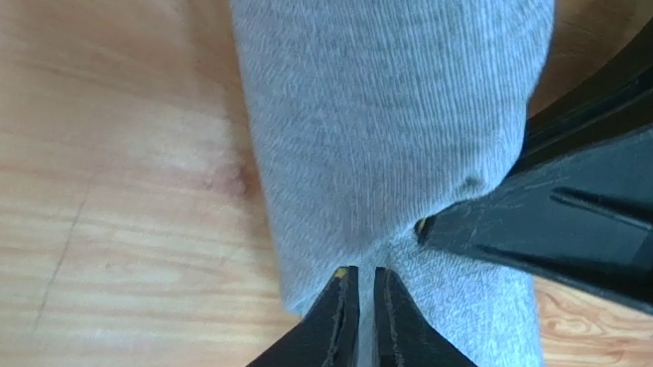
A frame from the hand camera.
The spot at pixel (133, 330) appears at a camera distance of 21 centimetres.
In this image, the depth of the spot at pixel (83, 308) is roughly 20 centimetres.
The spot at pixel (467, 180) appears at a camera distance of 15 centimetres.
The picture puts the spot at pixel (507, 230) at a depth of 17 centimetres.
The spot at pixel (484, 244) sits 17 centimetres from the camera.
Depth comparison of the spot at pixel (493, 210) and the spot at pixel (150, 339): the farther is the spot at pixel (150, 339).
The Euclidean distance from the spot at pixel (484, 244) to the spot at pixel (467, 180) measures 3 centimetres.
